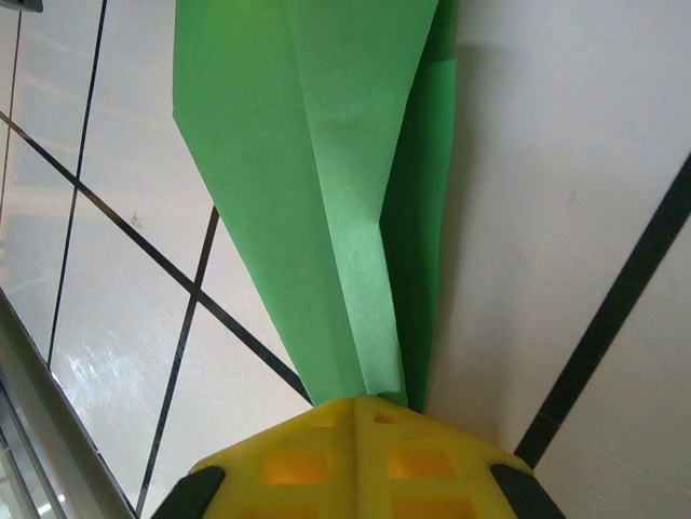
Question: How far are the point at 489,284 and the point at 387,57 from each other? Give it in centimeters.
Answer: roughly 4.7 centimeters

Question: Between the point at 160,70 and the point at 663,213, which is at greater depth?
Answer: the point at 160,70

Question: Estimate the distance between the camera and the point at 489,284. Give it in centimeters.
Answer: roughly 7.8 centimeters

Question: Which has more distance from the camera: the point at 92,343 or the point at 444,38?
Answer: the point at 92,343

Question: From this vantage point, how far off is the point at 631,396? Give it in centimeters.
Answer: roughly 6.5 centimeters

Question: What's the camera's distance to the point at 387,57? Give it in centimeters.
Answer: roughly 8.1 centimeters

